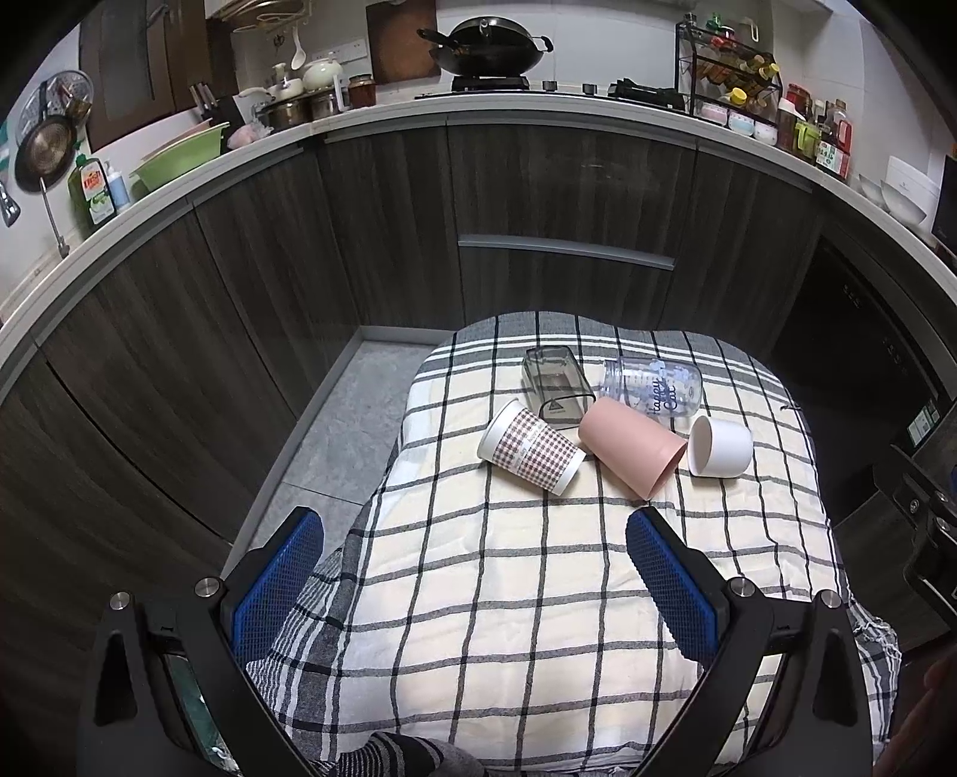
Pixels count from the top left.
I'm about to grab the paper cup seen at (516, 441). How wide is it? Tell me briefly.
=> My estimate is 57 millimetres.
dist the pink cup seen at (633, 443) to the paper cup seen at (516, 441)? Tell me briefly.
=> Roughly 115 millimetres.
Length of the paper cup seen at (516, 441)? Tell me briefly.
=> close to 92 millimetres
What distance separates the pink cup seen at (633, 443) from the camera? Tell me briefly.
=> Maybe 332 millimetres.
